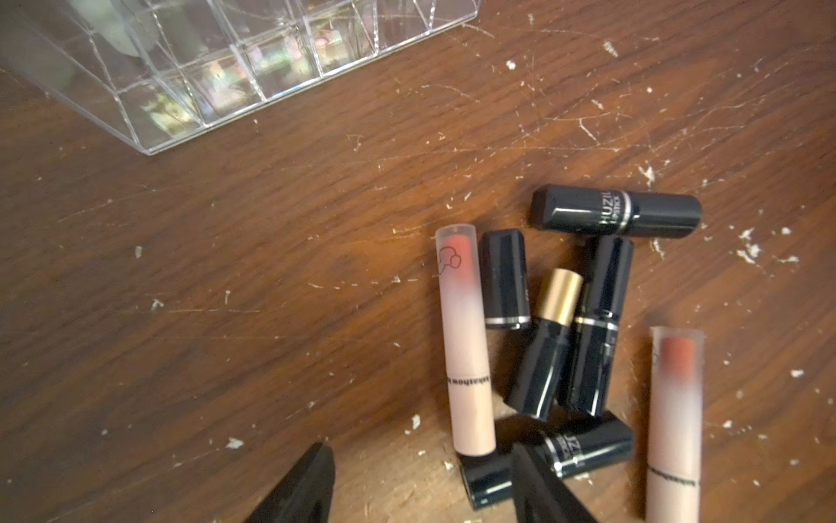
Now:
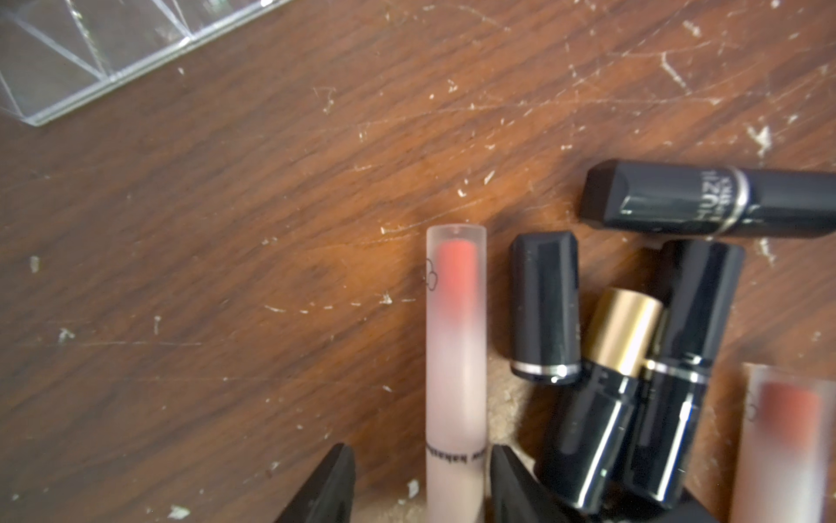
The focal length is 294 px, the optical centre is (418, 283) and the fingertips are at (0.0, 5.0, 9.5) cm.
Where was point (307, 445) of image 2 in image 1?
[336, 388]
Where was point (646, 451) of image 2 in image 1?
[580, 380]
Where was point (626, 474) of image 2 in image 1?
[568, 398]
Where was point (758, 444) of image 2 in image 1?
[660, 380]
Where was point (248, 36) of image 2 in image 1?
[303, 100]
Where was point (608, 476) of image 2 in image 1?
[555, 397]
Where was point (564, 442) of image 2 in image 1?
[525, 372]
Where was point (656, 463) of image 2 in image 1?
[587, 387]
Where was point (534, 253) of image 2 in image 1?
[497, 244]
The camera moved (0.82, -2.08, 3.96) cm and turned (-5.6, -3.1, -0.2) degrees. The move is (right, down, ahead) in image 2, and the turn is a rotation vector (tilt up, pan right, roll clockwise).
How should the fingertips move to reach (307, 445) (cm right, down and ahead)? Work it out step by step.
Same point in image 1: (336, 388)
Lens distortion: small
With the camera's turn undone = (336, 388) rotated by (5.6, 3.1, 0.2) degrees = (355, 355)
Disparity in y = 355 - 445 = -90 px
Pixels from centre = 355 - 283 = 72 px
Depth = (focal length * move down - pixels from centre * move ahead) / disparity = (294 * (-2.08) - 72 * 3.96) / (-90) = (-611.52 - 285.12) / (-90) = -896.64 / (-90) = 10.0 cm
Right of the camera: about -3.8 cm
Down from the camera: about 5.1 cm
From the fingertips = (right, down, depth) - fingertips = (-3.8, 5.1, 10.0) - (0.0, 5.0, 9.5) = (-3.8, 0.1, 0.5) cm
Between the fingers? maybe
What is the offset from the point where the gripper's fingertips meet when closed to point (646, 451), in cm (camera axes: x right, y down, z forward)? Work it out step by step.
Same point in image 1: (580, 380)
Lens distortion: small
With the camera's turn undone = (580, 380) rotated by (5.6, 3.1, 0.2) degrees = (596, 352)
Disparity in y = 352 - 451 = -99 px
Pixels from centre = 352 - 283 = 69 px
Depth = (focal length * move down - pixels from centre * move ahead) / disparity = (294 * (-2.08) - 69 * 3.96) / (-99) = (-611.52 - 273.24) / (-99) = -884.76 / (-99) = 8.9 cm
Right of the camera: about 7.0 cm
Down from the camera: about 4.7 cm
From the fingertips = (right, down, depth) - fingertips = (7.0, 4.7, 8.9) - (0.0, 5.0, 9.5) = (7.0, -0.3, -0.6) cm
Between the fingers? no
